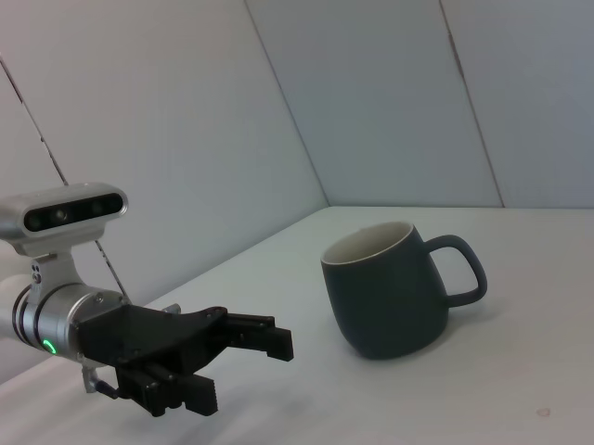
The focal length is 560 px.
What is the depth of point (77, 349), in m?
0.394
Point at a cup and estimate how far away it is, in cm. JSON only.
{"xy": [391, 301], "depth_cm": 42.9}
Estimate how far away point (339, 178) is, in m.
0.919
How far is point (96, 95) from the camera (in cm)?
79.4
